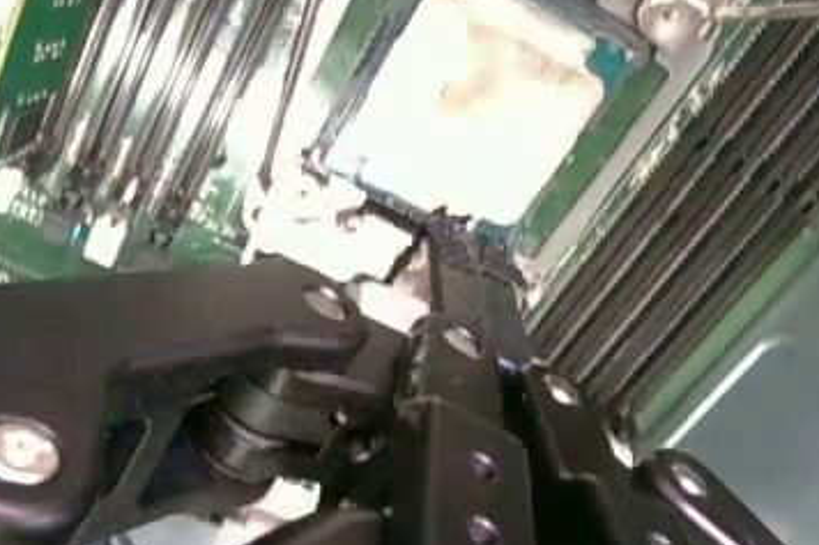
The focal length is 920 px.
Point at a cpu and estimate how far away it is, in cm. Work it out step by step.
Pixel: (491, 111)
Edges: (417, 200), (538, 10)
Span in the image = √((538 − 417)² + (200 − 10)²) = 225 px
Physical span ≈ 4.7 cm
Distance from the camera = focal length × physical span ÷ span in the image = 920 × 4.7 ÷ 225 = 19.2 cm
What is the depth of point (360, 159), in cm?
19.7
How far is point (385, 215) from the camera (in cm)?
20.7
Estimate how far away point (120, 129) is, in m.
0.198
